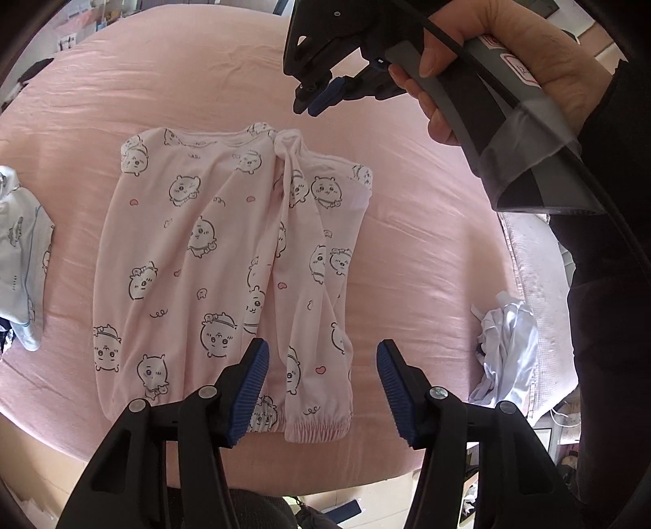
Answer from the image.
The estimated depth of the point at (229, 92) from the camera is 276 millimetres.
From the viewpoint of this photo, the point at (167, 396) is 153 millimetres away.
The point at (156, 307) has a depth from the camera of 172 millimetres.
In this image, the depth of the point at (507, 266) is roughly 444 millimetres.
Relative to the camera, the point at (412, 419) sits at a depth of 69 millimetres.
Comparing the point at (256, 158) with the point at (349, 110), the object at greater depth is the point at (349, 110).
